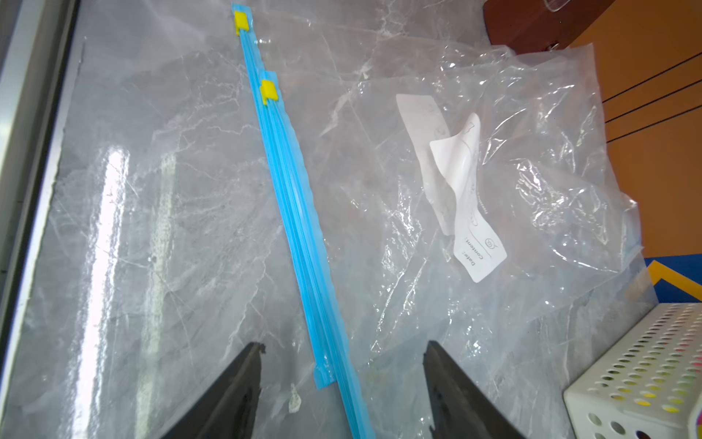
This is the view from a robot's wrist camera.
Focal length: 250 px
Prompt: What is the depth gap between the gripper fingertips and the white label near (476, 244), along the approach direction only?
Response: 14.3 cm.

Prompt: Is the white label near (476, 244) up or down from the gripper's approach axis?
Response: Down.

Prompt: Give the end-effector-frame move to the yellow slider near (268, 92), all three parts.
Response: Left by 5.6 cm / up by 8.2 cm / forward by 13.3 cm.

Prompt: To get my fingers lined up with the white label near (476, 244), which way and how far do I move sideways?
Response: Right by 12.9 cm.

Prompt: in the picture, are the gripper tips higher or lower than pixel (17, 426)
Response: Higher.

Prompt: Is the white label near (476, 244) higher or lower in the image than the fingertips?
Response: Higher.

